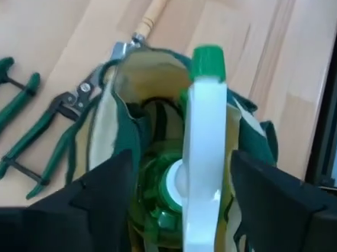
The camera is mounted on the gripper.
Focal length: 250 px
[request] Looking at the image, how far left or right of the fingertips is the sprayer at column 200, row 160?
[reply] Right: 0.008 metres.
